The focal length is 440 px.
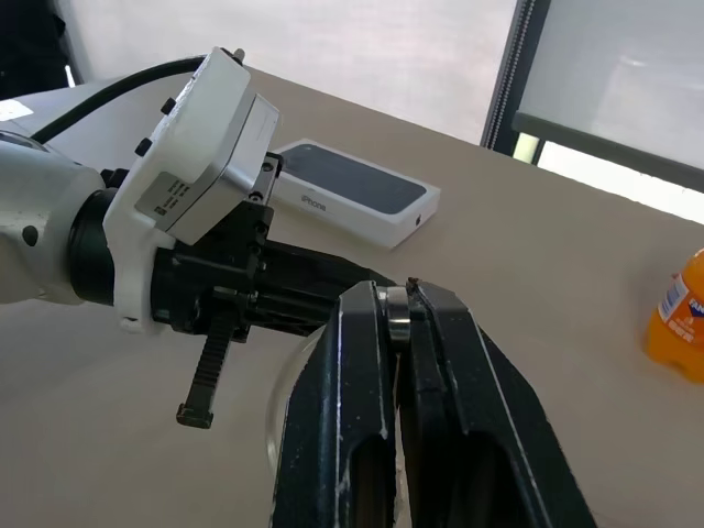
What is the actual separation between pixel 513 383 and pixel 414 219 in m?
0.340

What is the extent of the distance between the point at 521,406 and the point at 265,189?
0.157 m

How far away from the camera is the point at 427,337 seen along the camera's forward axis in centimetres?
7.3

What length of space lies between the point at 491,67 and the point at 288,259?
69.6cm

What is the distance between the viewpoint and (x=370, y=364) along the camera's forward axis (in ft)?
0.213

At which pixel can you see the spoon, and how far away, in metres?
(397, 320), 0.076 metres

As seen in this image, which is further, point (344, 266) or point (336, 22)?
point (336, 22)

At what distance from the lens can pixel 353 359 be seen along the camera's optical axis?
2.60 inches

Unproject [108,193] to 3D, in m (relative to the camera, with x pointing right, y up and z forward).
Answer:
(-0.100, 0.029, 0.179)

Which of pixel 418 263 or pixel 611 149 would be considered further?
pixel 611 149

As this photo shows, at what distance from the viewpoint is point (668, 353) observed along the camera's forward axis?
0.304 metres

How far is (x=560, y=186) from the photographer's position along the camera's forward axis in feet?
1.674

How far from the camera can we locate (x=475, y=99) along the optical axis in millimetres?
769

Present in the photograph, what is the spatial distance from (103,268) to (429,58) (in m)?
0.763

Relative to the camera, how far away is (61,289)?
0.580 ft

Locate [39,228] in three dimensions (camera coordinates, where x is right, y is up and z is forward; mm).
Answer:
(-115, 12, 159)

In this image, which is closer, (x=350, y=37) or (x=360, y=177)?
(x=360, y=177)

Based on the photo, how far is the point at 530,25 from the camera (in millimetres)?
652
